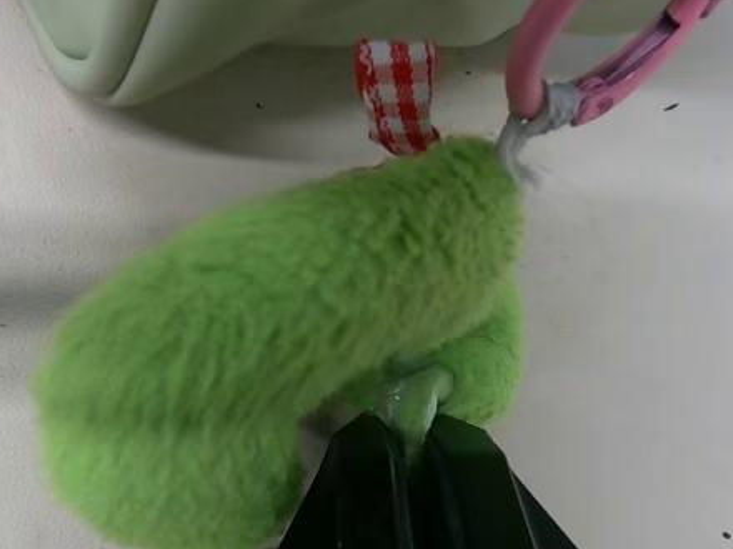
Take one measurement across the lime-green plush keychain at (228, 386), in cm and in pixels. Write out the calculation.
Real size ~ 6.2 cm
Edges: (54, 484), (522, 222)
Size in the image = sqrt((522 - 54)**2 + (484 - 222)**2) = 536 px
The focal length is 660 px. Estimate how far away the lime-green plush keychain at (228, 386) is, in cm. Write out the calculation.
Distance = focal length * real size / size in the image = 660 * 6.2 / 536 = 7.6 cm
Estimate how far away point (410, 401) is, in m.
0.08
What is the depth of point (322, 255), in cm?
7.0
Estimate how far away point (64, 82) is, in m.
0.10
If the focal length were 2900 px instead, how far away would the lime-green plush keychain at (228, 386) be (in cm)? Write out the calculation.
Distance = focal length * real size / size in the image = 2900 * 6.2 / 536 = 33.5 cm
